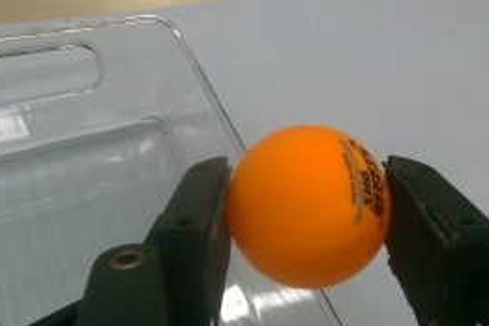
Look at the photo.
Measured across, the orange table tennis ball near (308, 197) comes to 0.034m.
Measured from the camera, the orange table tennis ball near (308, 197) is 0.074m away.
